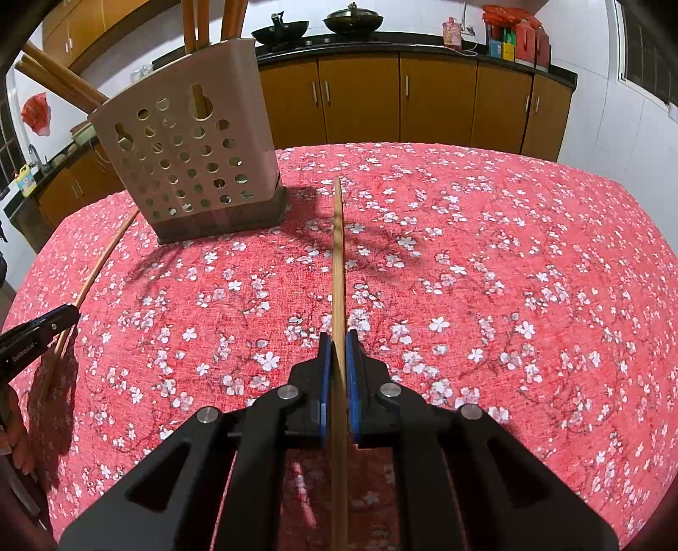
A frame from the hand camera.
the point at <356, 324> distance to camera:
13.8 cm
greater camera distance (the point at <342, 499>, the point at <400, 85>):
the point at <400, 85>
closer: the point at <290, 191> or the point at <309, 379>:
the point at <309, 379>
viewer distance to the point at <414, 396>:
7.6 cm
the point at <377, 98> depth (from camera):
103.8 cm
